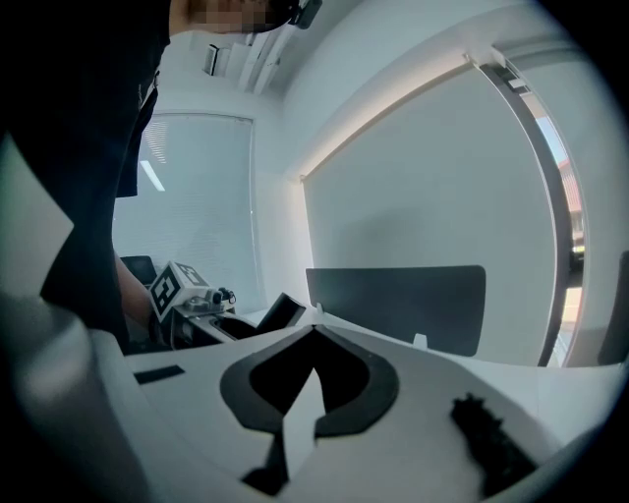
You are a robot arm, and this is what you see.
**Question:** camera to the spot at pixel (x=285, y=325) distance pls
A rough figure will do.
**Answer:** around 17 centimetres

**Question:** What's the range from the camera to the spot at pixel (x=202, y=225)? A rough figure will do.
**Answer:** around 82 centimetres

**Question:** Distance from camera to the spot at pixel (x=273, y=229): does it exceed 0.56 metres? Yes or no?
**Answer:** yes

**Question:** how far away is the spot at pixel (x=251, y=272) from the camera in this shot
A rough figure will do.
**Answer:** around 97 centimetres

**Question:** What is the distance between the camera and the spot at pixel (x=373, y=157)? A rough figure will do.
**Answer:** around 63 centimetres

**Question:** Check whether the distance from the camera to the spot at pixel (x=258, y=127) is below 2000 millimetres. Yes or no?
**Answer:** yes

